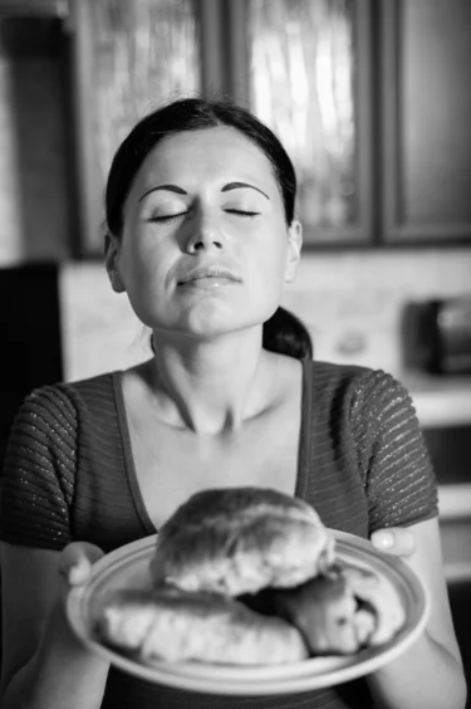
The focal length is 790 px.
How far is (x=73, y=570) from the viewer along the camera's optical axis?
63 centimetres

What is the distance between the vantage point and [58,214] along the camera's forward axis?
2907mm

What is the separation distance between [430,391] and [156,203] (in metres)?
1.89

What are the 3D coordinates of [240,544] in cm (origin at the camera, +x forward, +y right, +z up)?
(60, 0, -15)

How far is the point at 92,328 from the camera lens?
2.79m

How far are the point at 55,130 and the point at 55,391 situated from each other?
2.08 meters

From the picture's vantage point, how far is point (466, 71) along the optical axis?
265cm

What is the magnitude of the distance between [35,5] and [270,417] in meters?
1.71

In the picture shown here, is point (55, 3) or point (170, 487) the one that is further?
point (55, 3)

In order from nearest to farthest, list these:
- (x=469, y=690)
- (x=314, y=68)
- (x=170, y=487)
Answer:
(x=170, y=487), (x=469, y=690), (x=314, y=68)

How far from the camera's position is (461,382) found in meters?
2.70

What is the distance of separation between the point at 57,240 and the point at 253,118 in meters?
2.05

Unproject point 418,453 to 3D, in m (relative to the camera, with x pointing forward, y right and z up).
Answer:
(1.01, 0.24, -0.13)

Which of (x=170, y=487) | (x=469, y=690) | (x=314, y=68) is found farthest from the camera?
(x=314, y=68)

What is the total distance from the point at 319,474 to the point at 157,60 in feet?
6.17

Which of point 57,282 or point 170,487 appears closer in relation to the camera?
point 170,487

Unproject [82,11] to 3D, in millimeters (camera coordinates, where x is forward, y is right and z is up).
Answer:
(2402, -470, 1051)

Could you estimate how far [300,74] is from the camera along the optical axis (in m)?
2.56

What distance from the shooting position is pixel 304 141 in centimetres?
259

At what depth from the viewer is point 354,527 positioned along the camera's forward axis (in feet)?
3.15

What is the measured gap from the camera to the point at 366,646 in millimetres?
565

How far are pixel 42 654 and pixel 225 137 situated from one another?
595 millimetres

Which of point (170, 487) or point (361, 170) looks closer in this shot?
point (170, 487)
